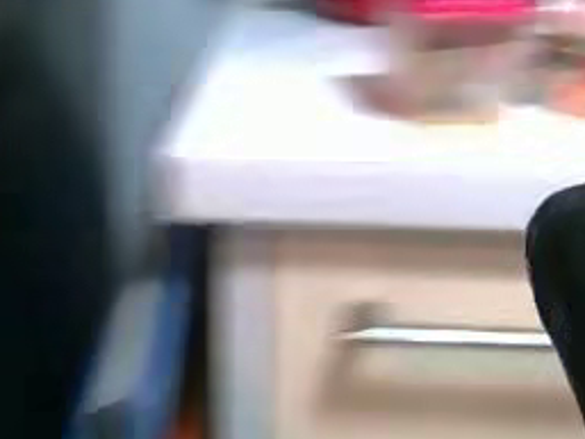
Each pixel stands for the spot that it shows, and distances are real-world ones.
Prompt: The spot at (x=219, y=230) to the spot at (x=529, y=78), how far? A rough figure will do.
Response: I'd say 200 mm.

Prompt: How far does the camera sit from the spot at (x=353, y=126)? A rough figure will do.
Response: The camera is 507 mm from the spot at (x=353, y=126).

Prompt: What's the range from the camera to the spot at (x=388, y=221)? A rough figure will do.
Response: The spot at (x=388, y=221) sits about 483 mm away.

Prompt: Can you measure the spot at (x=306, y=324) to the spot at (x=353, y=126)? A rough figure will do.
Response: Straight line: 111 mm.

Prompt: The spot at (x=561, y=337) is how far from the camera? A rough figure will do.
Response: The depth is 103 mm.

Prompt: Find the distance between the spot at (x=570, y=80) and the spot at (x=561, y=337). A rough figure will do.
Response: ~446 mm

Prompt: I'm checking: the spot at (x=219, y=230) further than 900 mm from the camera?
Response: No.

